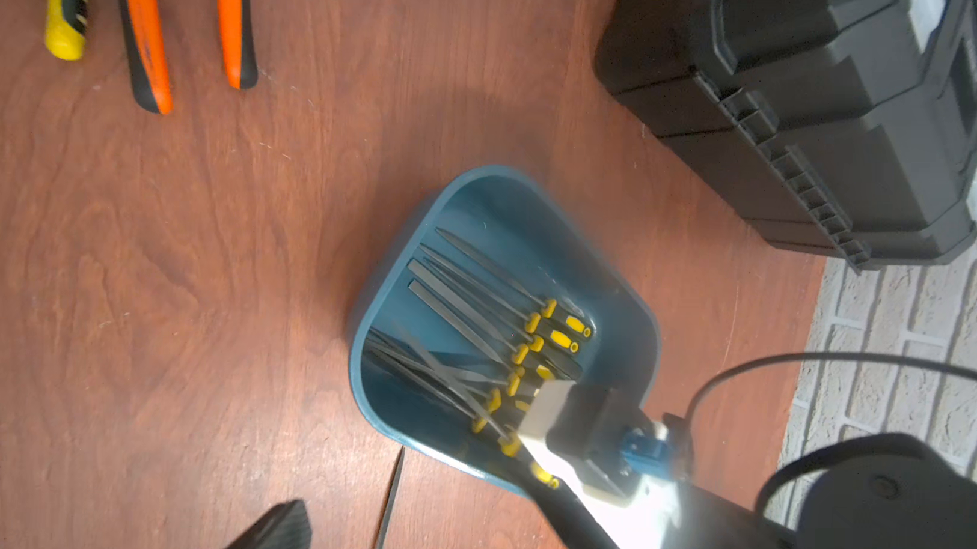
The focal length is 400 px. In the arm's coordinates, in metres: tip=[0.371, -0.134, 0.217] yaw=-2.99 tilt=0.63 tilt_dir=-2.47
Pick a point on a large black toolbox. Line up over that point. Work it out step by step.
Large black toolbox: pixel (833, 119)
Where the gripper would land: (354, 342)
Gap right in the image ≈ 0.296 m
Gap up in the image ≈ 0.120 m
Image right, in the arm's axes = (cos(yaw), sin(yaw)) = (cos(-2.99), sin(-2.99)) = (-0.989, -0.151)
Image up, in the arm's axes = (-sin(yaw), cos(yaw)) = (0.151, -0.989)
Move = gap right × image right + gap up × image up = 0.296 × (-0.989, -0.151) + 0.120 × (0.151, -0.989) = (-0.275, -0.163) m
Target = tip + move = (0.371, -0.134) + (-0.275, -0.163) = (0.096, -0.297) m
Length of the move = √((-0.275)² + (-0.163)²) = 0.320 m
Lined up to begin with (within 0.02 m)? 0.320 ≥ 0.02, so no
